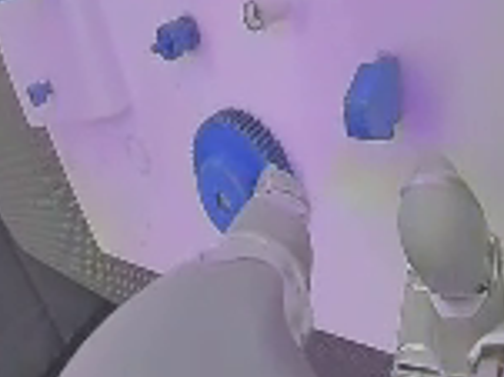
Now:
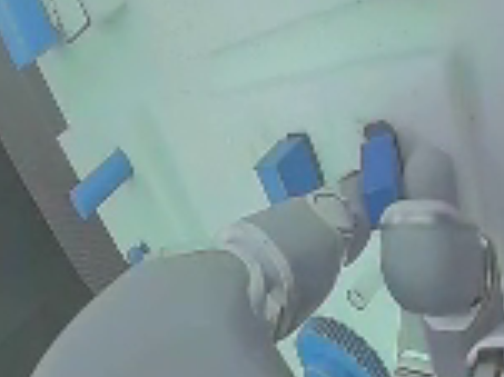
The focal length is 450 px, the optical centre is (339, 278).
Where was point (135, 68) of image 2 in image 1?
out of view
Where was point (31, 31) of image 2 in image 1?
out of view
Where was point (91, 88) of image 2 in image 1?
out of view
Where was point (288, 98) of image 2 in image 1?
out of view
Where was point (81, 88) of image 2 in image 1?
out of view
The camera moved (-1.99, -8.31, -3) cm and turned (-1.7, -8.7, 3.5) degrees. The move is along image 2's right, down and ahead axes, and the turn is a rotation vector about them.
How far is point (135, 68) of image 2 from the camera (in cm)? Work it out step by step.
In image 1: out of view, so can't triangulate
Estimated depth ≈ 20.6 cm
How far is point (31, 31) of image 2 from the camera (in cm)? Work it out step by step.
In image 1: out of view, so can't triangulate
Estimated depth ≈ 21.8 cm
